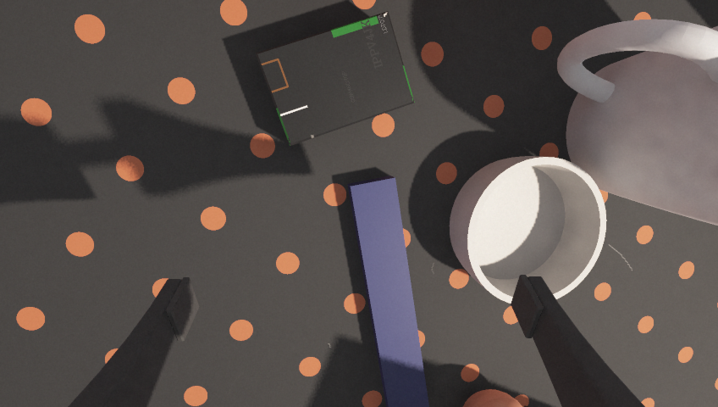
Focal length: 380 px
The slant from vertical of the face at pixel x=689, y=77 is 4°.
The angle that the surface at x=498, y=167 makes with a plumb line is 3°.
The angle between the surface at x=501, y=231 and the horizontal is 0°.
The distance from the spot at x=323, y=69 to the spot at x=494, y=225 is 13 centimeters.
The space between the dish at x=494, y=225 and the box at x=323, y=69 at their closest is 5 centimeters.
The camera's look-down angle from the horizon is 76°.
